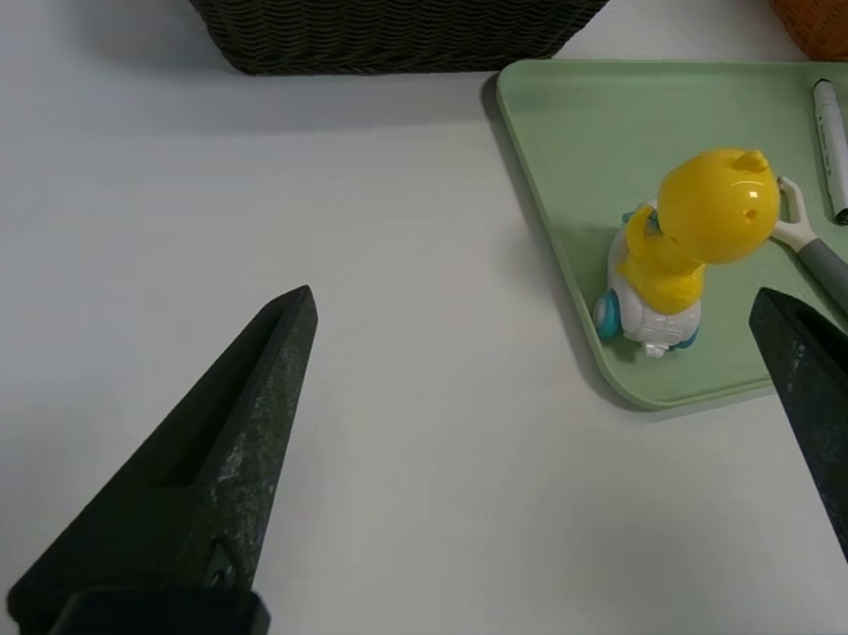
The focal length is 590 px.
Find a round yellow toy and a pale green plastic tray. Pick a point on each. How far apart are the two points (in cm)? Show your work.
Round yellow toy: pixel (694, 229), depth ≈ 26.1 cm
Pale green plastic tray: pixel (610, 120), depth ≈ 42.6 cm
Difference across the image ≈ 10.6 cm
Depth difference = 42.6 - 26.1 = 16.5 cm
Total distance = sqrt(difference across the image^2 + depth difference^2) = sqrt(10.6^2 + 16.5^2) = 19.6 cm
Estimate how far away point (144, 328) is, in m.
0.282
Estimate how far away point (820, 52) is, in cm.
52.6
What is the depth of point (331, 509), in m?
0.263
